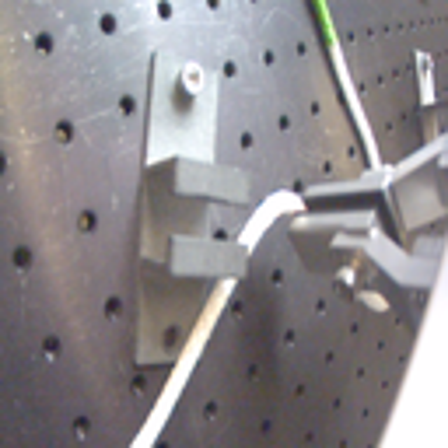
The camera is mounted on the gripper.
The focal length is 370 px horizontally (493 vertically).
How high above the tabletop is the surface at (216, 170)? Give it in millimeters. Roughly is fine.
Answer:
27
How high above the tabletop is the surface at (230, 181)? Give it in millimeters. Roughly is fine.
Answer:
27
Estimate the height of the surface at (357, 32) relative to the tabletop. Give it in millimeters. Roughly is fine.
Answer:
0
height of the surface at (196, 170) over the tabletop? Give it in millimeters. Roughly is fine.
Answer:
27
